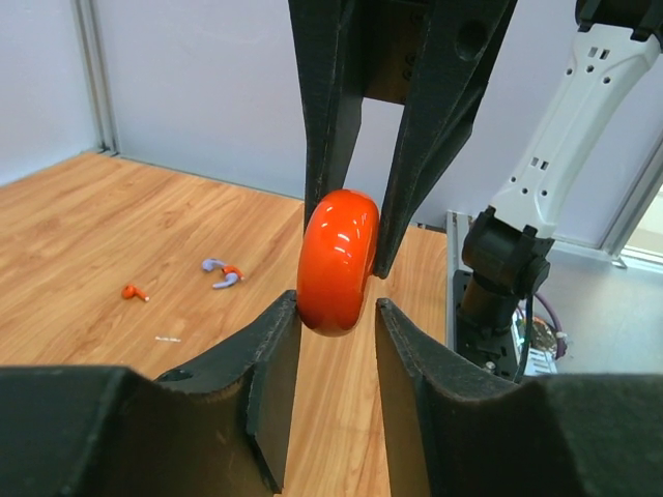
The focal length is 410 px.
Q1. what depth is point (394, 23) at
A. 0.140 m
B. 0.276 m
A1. A.

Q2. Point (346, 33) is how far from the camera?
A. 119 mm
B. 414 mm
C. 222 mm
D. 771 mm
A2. A.

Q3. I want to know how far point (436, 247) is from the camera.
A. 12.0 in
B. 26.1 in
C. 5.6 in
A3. B.

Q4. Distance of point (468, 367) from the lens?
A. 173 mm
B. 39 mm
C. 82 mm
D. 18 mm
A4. C.

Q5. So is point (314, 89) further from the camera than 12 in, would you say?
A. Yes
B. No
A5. B.

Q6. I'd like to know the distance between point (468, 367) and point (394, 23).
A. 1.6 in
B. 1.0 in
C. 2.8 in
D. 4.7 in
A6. D.

